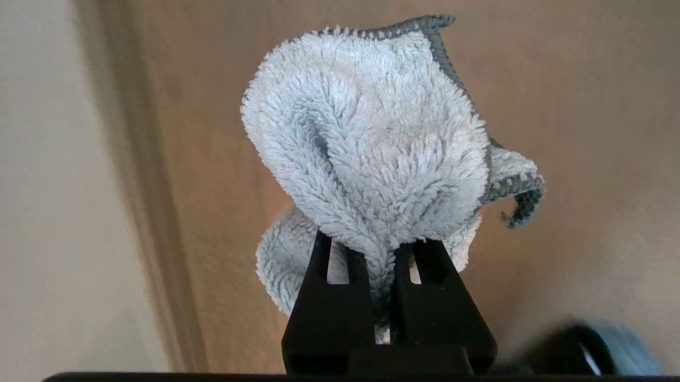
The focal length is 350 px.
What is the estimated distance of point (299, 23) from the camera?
0.359m

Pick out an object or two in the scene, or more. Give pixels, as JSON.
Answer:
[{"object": "cloth", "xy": [367, 138]}]

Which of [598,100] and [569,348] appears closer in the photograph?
[598,100]

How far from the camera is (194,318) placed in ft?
1.801

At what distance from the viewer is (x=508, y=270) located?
0.471 meters

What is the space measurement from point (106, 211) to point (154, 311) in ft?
0.576

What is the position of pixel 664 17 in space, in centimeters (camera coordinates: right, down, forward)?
(31.1, -17.3, 33.4)

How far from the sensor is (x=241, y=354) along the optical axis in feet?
1.925

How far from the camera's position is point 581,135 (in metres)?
0.386

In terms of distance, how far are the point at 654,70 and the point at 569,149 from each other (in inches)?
4.13

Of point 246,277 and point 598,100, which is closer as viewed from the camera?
point 598,100

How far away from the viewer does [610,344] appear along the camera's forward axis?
1.396ft

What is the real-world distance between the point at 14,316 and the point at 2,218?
0.084m

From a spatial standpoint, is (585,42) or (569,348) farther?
(569,348)

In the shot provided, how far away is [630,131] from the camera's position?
0.379 meters

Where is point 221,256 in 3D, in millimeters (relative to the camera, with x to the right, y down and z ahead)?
(-168, 84, 483)

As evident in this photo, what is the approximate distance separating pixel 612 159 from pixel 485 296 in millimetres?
236

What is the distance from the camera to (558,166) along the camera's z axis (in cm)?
40.4
